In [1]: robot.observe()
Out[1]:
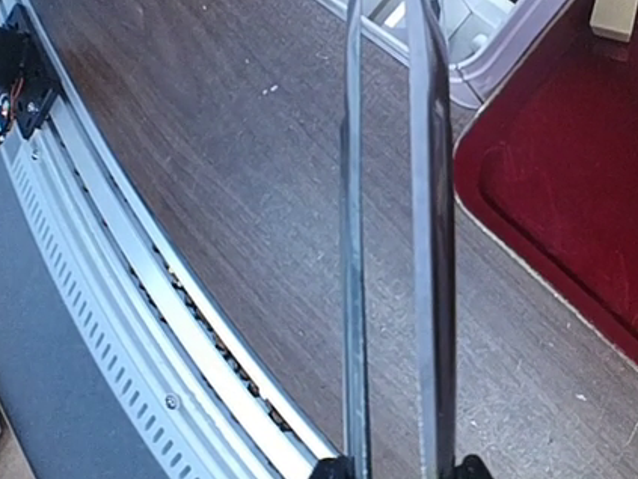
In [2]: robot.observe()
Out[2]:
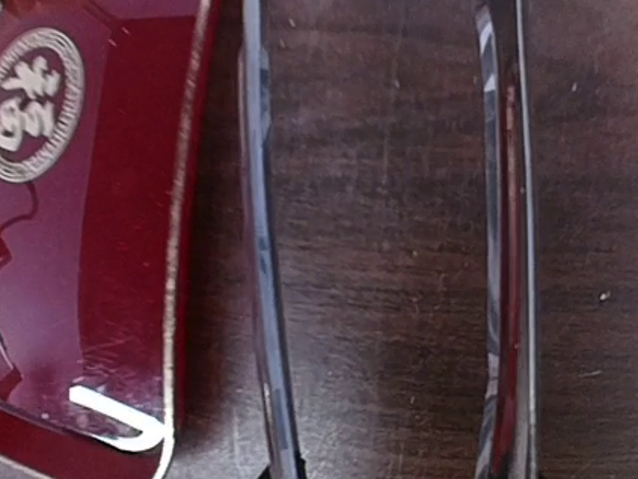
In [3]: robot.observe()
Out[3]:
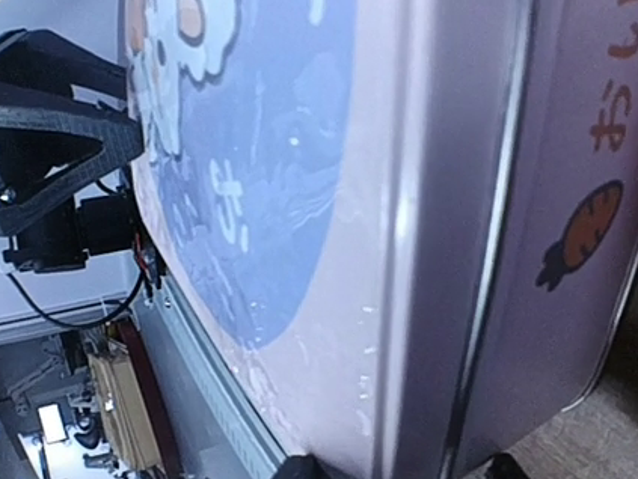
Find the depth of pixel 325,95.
Close to 0.065 m.
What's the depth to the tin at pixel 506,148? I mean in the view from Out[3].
Roughly 0.055 m.
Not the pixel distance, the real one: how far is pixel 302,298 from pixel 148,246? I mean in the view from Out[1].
roughly 0.136 m
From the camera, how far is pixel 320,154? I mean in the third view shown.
Its depth is about 0.070 m.
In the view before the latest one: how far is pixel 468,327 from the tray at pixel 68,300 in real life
Estimated: 0.122 m.
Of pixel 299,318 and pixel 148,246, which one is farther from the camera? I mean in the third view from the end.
Pixel 148,246 is the more distant one.
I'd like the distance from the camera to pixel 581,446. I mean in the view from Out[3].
Depth: 0.106 m.
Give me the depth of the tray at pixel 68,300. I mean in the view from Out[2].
It's 0.152 m away.
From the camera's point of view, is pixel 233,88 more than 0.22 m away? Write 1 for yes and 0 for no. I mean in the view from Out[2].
0
